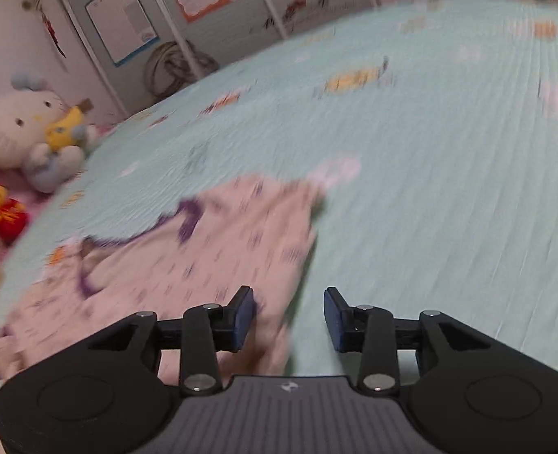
Question: Tell me the distance from the viewpoint to the small yellow toy located at (65, 130).
Answer: 969 mm.

Question: I'm trying to figure out if the surface at (120, 135) or the surface at (273, 218) is closer to the camera. Which?
Answer: The surface at (273, 218).

Question: Depth of the surface at (102, 9) from the viewer?
Answer: 1548 mm.

Question: I'm checking: the surface at (549, 282) further than 200 mm from the camera? (yes/no)
Answer: No.

Question: Please tell me whether the surface at (156, 284) or the surface at (268, 83) is farther from the camera.
Answer: The surface at (268, 83).

Question: what depth is the surface at (162, 133) at
Answer: 710 mm.

